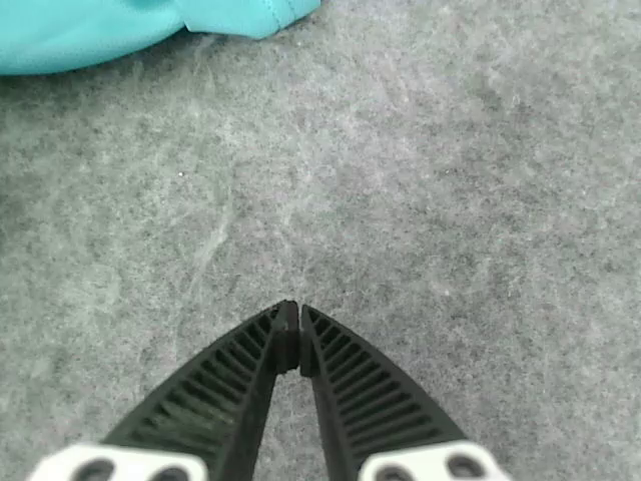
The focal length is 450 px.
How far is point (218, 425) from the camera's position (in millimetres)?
84

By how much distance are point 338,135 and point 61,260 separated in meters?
0.10

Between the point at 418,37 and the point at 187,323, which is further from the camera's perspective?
the point at 418,37

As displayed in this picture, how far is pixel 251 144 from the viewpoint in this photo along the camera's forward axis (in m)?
0.15

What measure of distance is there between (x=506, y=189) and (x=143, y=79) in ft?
0.43

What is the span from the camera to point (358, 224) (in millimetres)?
152

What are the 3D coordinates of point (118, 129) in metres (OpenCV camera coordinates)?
(-0.071, -0.037, 0.152)

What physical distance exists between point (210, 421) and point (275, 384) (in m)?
0.06

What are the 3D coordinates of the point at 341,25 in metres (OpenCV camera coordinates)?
(0.004, -0.078, 0.165)

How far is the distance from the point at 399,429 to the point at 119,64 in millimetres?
147

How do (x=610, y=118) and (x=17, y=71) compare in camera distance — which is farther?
(x=610, y=118)

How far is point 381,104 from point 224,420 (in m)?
0.12

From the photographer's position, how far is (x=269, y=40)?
0.16 meters

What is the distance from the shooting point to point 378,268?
5.89 inches

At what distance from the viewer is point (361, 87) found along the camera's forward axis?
6.34 inches

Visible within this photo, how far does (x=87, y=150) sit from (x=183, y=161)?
31 mm

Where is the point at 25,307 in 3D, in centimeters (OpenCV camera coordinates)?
(-9.4, 2.0, 14.0)

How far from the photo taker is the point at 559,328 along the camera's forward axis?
0.493 feet

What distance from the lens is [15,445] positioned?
132 mm

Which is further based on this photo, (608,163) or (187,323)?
(608,163)

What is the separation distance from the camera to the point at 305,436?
0.14 meters
